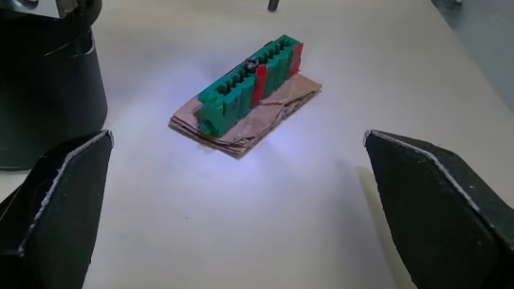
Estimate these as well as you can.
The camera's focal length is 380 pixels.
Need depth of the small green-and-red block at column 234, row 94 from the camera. 118 millimeters.
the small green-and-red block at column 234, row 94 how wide Just about 14 millimeters.
